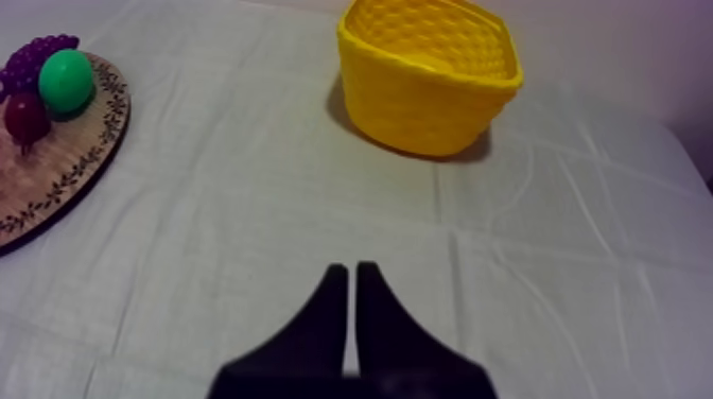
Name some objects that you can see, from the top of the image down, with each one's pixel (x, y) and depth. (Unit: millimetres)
yellow basket: [428, 77]; 323 mm
green plastic egg: [66, 82]; 307 mm
red toy fruit: [27, 120]; 286 mm
round wooden board: [37, 188]; 272 mm

